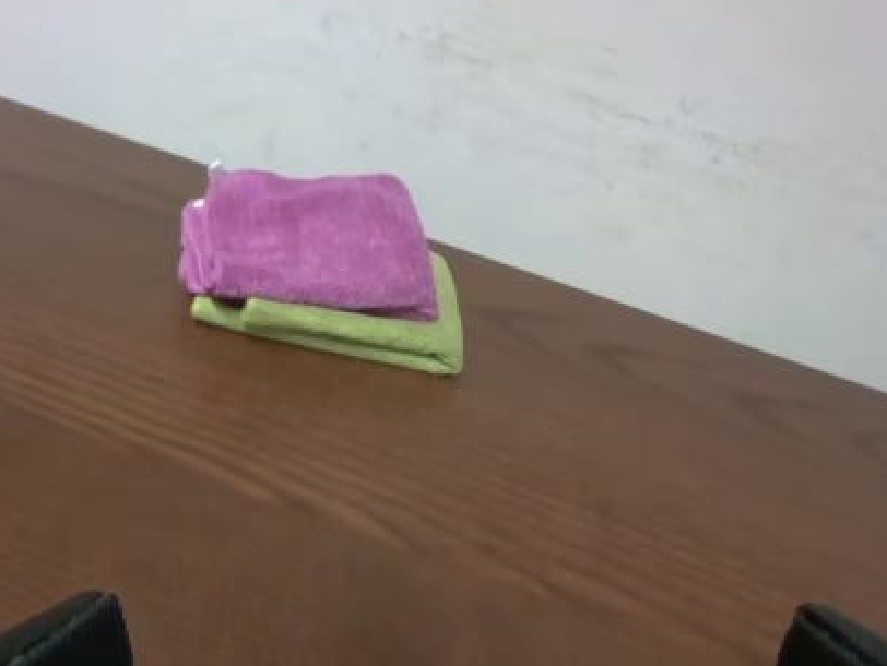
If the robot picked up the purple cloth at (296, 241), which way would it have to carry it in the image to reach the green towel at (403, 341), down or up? Down.
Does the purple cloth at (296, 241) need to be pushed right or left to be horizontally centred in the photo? Right.
